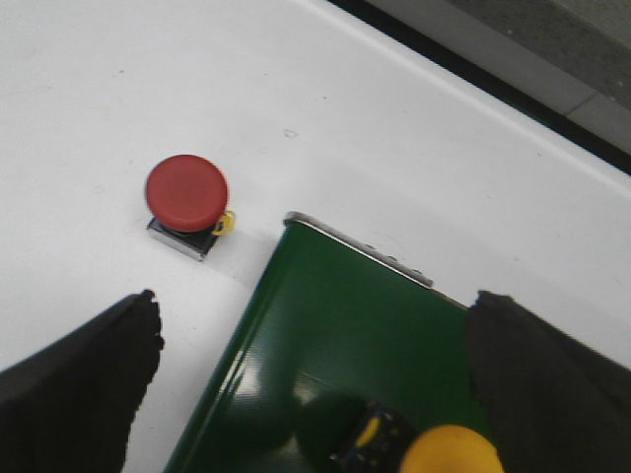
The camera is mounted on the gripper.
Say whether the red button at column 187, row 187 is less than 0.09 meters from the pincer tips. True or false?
False
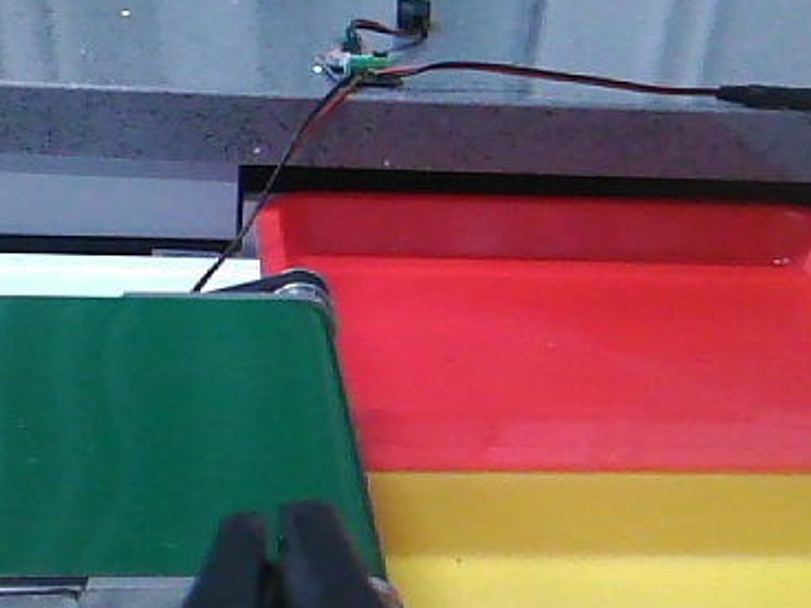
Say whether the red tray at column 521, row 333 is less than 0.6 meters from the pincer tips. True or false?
True
